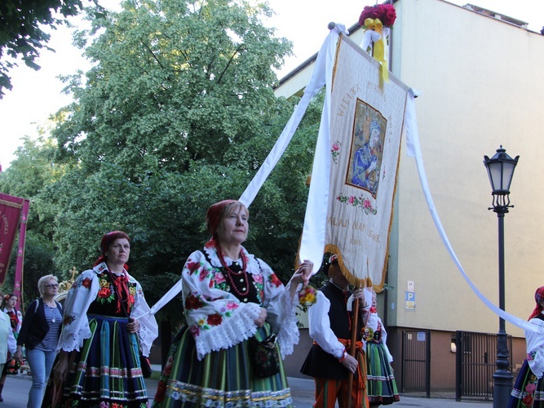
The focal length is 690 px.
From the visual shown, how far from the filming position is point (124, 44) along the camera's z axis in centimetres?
2188

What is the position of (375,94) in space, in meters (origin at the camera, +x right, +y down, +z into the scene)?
(0.99, -1.05, 6.65)

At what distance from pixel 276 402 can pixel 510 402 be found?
492cm

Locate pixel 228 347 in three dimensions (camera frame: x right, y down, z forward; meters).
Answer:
(-0.26, 0.86, 4.15)

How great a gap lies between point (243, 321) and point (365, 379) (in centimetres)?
269

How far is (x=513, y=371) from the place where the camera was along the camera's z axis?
63.8ft

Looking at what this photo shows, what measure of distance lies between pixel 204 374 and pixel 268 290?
0.73 meters

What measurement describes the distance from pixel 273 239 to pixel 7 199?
6378 mm

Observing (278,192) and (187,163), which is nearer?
(278,192)

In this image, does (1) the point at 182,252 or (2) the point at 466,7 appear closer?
(1) the point at 182,252

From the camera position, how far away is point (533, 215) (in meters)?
22.5

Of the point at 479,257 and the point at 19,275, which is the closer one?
the point at 19,275

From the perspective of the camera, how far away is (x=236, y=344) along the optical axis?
4177mm

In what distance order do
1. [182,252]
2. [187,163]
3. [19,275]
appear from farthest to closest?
[187,163]
[182,252]
[19,275]

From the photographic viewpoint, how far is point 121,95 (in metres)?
21.1

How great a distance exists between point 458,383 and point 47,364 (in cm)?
1075

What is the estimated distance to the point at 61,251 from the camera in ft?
77.2

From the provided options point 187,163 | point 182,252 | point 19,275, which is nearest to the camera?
point 19,275

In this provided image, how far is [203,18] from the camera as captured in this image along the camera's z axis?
77.8ft

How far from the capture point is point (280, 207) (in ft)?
55.6

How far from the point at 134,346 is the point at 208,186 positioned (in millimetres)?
10294

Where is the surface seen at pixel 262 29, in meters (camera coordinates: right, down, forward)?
(-0.33, -5.80, 23.10)

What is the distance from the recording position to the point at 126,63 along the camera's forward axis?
2170 centimetres
